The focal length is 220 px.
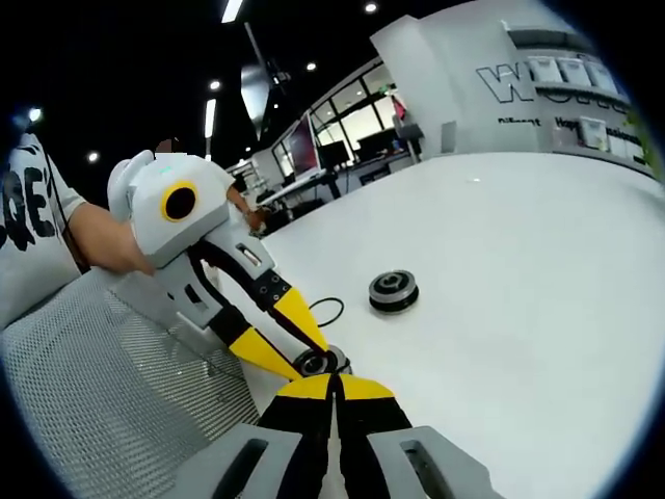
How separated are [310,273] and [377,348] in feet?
0.539

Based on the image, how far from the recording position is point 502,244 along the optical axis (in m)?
0.192

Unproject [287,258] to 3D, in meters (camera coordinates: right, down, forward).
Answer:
(-0.085, -0.010, 0.384)

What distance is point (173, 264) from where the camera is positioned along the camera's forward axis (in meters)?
0.124

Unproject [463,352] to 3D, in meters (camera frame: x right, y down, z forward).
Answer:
(0.085, 0.059, 0.119)

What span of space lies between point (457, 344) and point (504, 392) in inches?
1.99

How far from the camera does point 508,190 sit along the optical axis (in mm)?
300

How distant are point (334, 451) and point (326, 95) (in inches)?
181.21

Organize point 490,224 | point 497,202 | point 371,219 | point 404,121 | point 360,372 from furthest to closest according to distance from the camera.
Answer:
point 404,121
point 371,219
point 497,202
point 490,224
point 360,372

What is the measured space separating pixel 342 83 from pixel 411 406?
4.284 m

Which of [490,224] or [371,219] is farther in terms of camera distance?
[371,219]

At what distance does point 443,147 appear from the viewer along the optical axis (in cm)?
181.0

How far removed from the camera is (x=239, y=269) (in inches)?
5.82

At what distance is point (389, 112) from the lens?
2.721m

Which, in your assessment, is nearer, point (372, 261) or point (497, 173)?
point (372, 261)

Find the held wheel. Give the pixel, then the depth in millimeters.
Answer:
(317,361), 136 millimeters

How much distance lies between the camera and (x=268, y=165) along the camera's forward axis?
438.6cm

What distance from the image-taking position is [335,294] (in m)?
0.233
